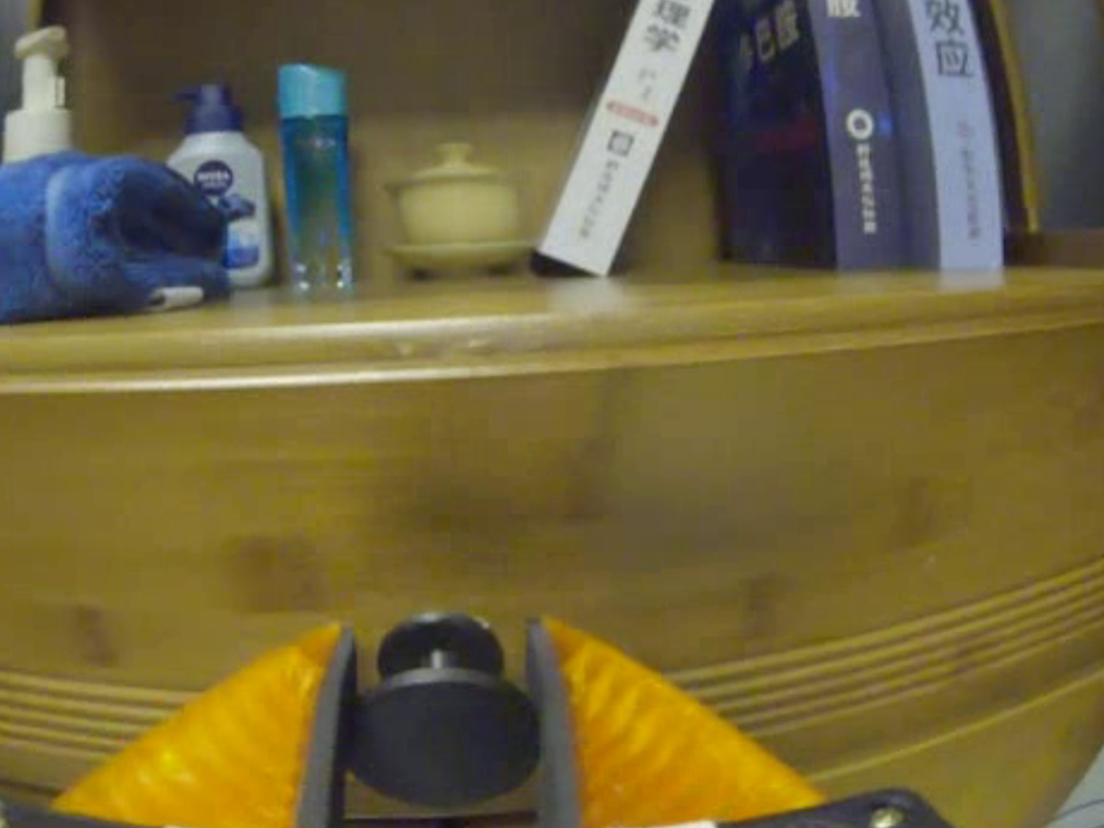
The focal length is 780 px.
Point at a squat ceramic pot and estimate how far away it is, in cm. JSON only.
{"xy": [458, 209], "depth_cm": 40.5}
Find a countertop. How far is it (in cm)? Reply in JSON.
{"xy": [432, 324], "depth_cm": 16.4}
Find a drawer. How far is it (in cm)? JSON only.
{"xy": [432, 520], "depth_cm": 15.5}
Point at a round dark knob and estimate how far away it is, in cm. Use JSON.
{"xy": [444, 716], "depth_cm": 11.5}
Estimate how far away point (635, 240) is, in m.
0.507
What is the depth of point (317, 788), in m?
0.087
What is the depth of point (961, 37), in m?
0.258
